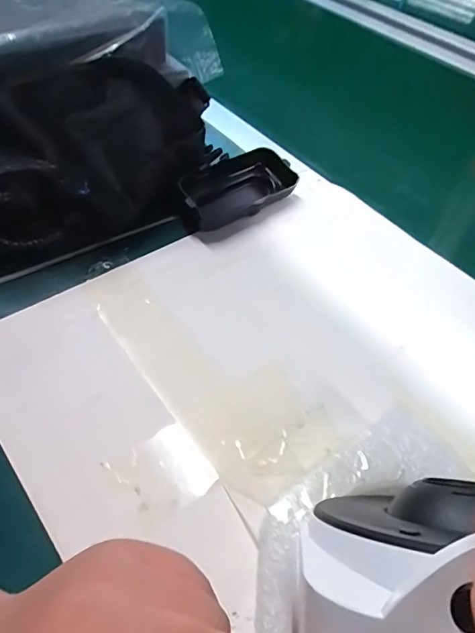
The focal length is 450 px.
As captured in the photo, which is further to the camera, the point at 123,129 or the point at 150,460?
the point at 123,129

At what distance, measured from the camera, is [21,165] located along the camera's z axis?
0.33m

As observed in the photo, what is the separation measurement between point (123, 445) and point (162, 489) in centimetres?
3.5

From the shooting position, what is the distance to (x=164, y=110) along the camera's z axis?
0.37m

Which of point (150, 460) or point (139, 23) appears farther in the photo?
point (139, 23)

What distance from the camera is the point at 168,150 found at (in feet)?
1.15

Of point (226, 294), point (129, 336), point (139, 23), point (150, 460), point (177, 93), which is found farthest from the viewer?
point (177, 93)

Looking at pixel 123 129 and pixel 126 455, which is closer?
pixel 126 455

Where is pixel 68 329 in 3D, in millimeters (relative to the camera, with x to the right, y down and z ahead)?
(-113, 9, 301)

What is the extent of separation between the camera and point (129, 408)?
0.888 ft

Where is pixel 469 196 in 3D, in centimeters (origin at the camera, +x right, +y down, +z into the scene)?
(40.9, -21.1, 79.4)

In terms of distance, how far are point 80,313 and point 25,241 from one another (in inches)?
3.14

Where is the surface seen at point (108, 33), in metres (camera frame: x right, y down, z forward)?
(-0.114, -0.250, 0.398)

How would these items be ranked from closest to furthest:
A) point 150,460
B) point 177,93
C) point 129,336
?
point 150,460 < point 129,336 < point 177,93

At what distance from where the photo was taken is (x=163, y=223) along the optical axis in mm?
376

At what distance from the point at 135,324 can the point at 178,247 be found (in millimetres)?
86

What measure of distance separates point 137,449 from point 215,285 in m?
0.14

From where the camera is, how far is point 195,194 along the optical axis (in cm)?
37.8

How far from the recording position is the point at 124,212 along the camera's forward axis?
367 millimetres

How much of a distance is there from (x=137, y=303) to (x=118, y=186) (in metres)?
0.11

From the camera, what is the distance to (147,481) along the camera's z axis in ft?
0.81

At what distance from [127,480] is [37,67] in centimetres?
33.0

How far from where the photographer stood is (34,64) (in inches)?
14.27
